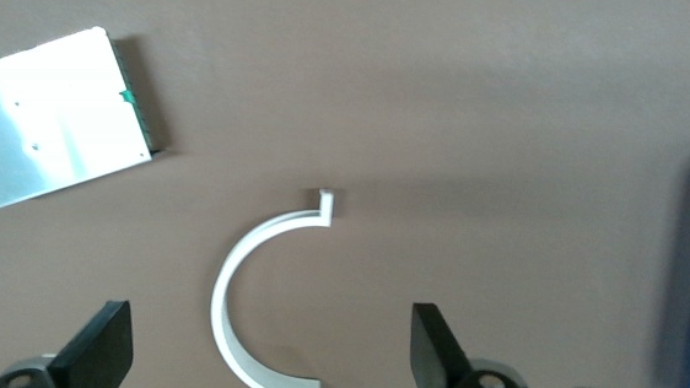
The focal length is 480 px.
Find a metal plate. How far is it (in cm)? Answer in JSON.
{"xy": [44, 118], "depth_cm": 34.0}
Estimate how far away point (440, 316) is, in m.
0.140
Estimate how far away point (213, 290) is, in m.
0.402
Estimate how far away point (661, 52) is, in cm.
36.8
